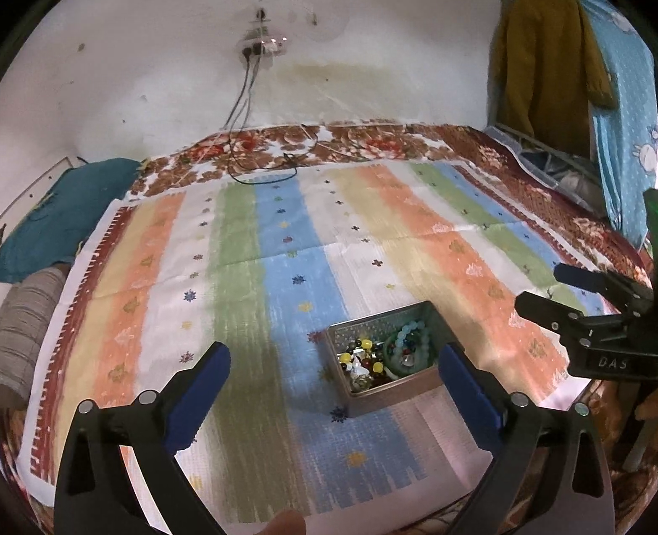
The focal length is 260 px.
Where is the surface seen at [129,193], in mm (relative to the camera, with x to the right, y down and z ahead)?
(-707, -268, 687)

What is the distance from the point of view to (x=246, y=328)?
34.9 cm

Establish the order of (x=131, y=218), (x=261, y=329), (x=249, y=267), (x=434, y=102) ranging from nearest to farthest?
1. (x=261, y=329)
2. (x=249, y=267)
3. (x=131, y=218)
4. (x=434, y=102)

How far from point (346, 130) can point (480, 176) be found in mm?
560

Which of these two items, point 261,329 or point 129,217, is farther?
point 129,217

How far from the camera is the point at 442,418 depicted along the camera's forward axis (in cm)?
24.2

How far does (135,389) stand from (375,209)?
59.2cm

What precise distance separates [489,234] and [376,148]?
0.55m

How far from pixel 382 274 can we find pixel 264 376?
0.832 feet

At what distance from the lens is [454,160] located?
2.967 feet

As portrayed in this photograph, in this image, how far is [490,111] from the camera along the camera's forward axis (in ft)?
3.34

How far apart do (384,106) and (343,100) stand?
193mm

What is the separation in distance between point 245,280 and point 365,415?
28.6 cm

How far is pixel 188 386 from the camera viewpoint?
7.6cm

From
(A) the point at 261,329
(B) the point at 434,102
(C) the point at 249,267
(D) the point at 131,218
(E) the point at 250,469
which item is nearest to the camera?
(E) the point at 250,469

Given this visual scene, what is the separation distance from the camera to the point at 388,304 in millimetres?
387

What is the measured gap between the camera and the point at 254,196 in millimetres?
640

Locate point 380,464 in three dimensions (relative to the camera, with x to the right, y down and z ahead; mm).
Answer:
(53, 205, 208)

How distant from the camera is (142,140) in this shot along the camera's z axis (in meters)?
0.78

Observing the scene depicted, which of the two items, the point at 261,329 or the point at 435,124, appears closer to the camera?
the point at 261,329

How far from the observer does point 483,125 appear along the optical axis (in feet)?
3.56

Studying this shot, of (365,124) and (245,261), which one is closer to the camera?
(245,261)

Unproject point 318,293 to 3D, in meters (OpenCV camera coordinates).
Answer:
(-0.017, 0.041, 0.404)
